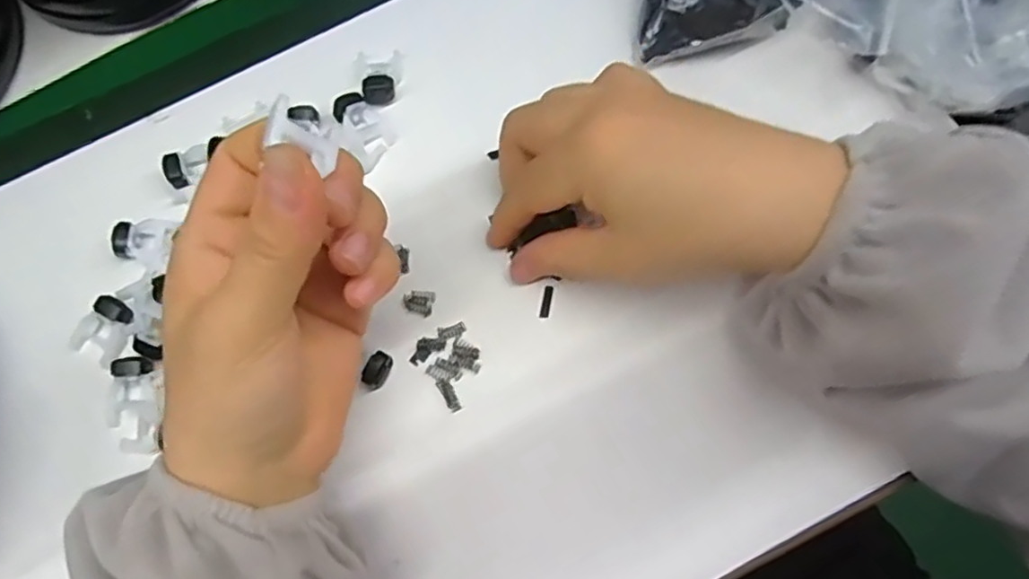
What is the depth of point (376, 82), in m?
0.32
